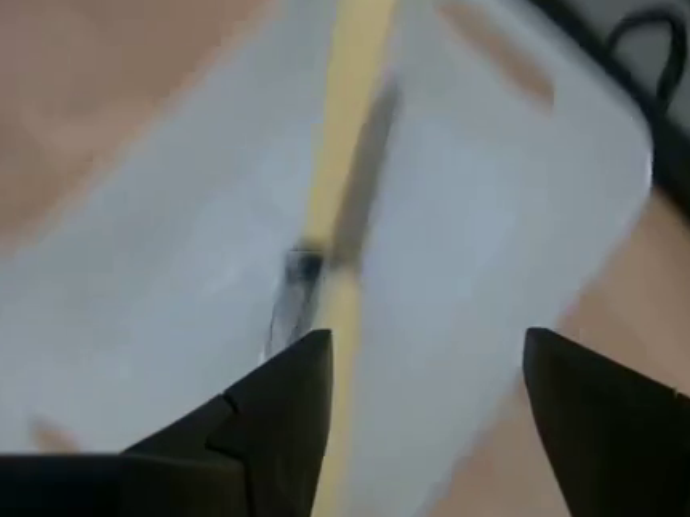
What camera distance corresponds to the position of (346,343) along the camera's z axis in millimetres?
223

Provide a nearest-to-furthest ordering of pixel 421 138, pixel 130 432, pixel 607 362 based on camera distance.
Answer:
1. pixel 607 362
2. pixel 130 432
3. pixel 421 138

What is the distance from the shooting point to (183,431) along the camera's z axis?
65mm

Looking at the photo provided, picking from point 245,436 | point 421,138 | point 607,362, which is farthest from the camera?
point 421,138

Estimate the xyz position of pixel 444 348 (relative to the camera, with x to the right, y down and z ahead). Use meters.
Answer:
(0.044, 0.040, 0.228)

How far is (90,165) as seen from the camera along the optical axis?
226 millimetres

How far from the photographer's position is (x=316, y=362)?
0.09 m

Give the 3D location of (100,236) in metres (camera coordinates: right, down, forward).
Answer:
(-0.102, -0.009, 0.222)

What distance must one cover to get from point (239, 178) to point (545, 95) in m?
0.15

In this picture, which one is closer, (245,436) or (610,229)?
(245,436)

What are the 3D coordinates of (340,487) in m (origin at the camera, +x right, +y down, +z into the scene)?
(-0.002, 0.096, 0.217)

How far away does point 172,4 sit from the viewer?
0.24 metres

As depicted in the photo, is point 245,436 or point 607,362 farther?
point 607,362

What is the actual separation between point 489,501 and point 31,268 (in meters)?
0.22

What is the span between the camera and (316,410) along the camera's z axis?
3.48 inches

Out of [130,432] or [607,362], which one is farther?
[130,432]

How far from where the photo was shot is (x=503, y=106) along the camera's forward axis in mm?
245

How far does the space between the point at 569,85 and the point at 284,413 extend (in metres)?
0.24

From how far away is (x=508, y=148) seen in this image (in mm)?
242

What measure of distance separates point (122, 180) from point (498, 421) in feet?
0.64

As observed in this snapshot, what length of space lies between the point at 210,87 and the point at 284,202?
0.203 feet

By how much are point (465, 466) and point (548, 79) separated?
0.19 meters

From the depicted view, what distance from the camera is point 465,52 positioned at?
0.25 metres
